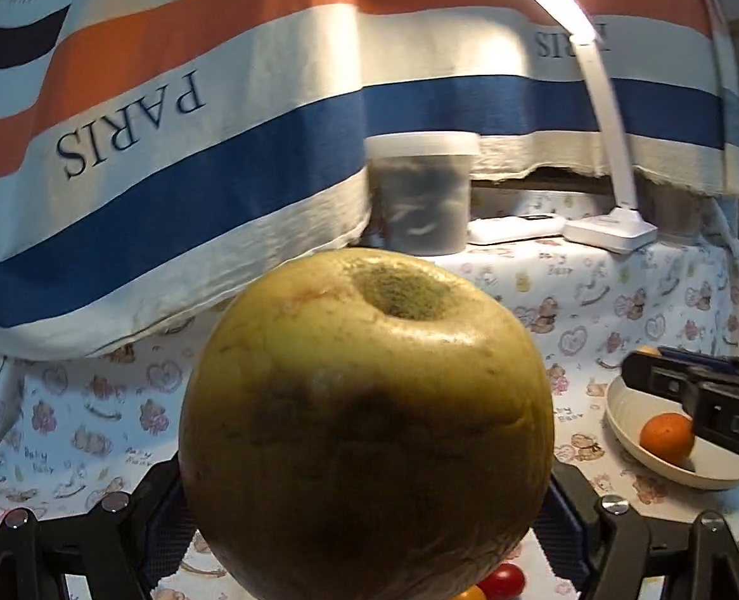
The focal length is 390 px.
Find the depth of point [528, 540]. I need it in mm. About 195 millimeters.
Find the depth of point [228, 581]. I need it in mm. About 175 millimeters.
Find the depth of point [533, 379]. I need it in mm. About 71 millimeters.
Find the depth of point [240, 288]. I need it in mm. About 266 millimeters.
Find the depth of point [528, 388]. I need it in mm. About 69 millimeters.
